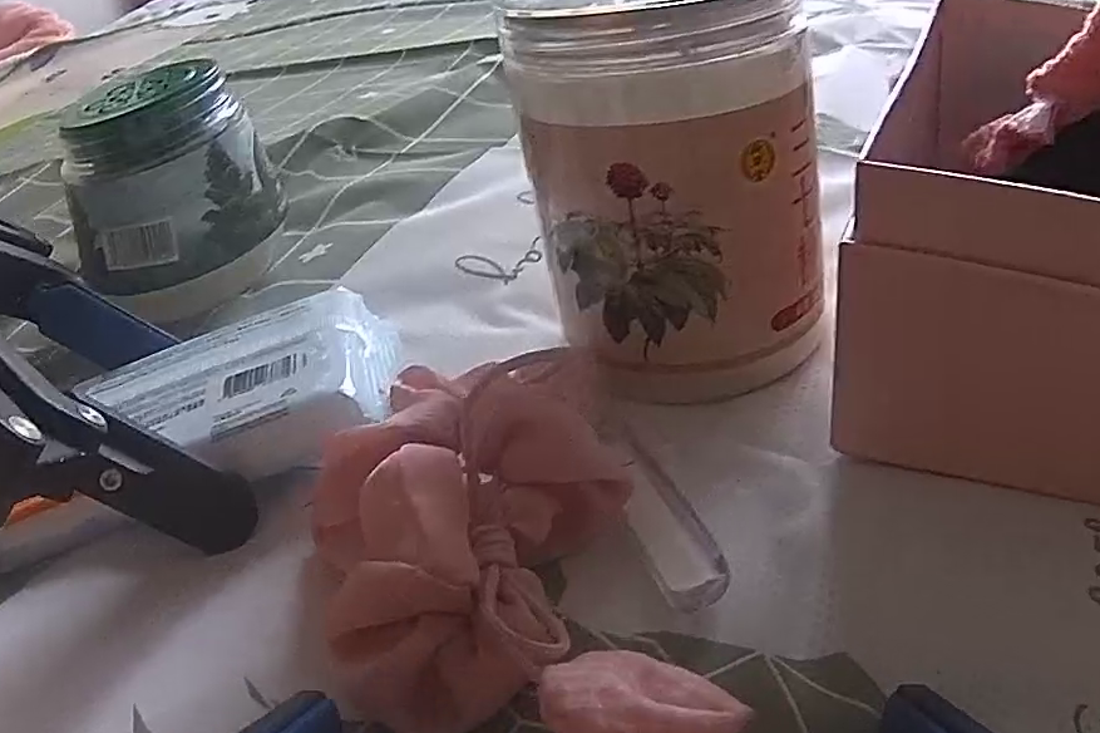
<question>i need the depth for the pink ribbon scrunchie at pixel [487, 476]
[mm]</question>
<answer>The pink ribbon scrunchie at pixel [487, 476] sits about 176 mm away.</answer>
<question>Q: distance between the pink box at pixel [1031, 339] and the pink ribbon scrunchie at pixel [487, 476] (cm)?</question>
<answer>I'd say 10.8 cm.</answer>
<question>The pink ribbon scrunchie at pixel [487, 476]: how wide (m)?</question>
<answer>Around 0.051 m across.</answer>
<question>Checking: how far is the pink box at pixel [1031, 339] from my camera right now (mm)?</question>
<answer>The camera is 167 mm from the pink box at pixel [1031, 339].</answer>
